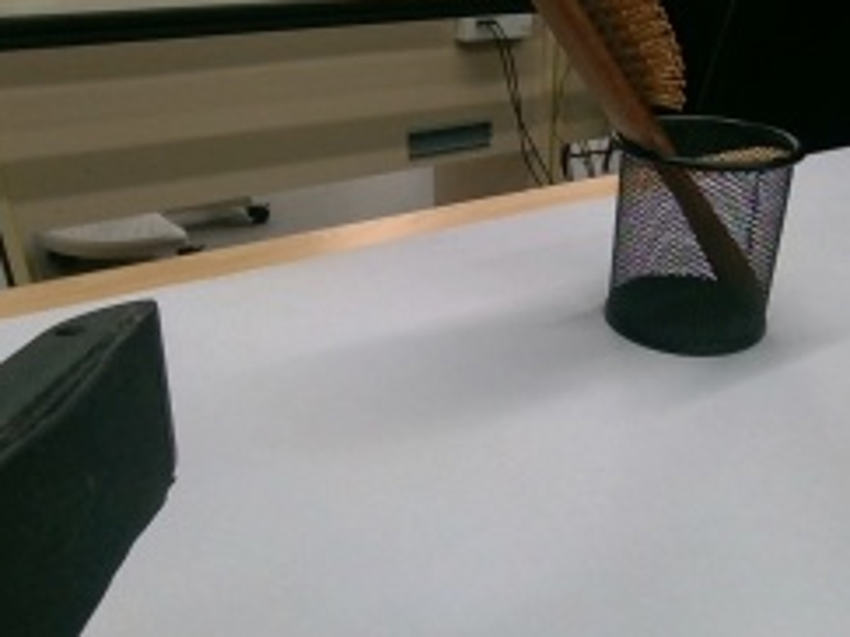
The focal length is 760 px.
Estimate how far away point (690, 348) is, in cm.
37.0
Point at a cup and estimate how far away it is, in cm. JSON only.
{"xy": [701, 201], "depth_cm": 33.8}
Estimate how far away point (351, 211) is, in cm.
230.1
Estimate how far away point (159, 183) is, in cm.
144.8
